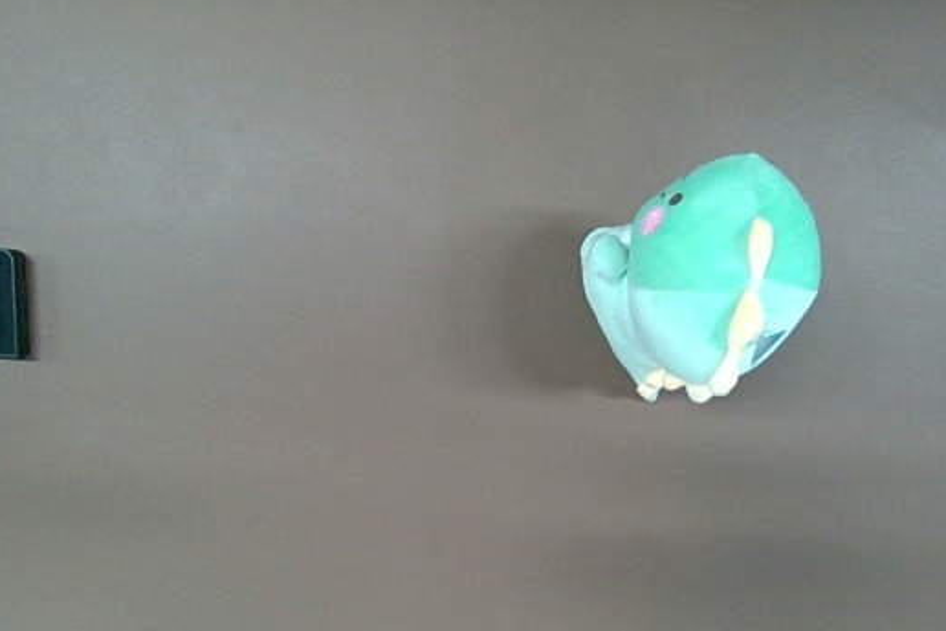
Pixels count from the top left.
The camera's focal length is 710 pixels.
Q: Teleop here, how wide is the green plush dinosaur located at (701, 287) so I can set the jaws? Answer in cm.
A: It's about 10.7 cm across.
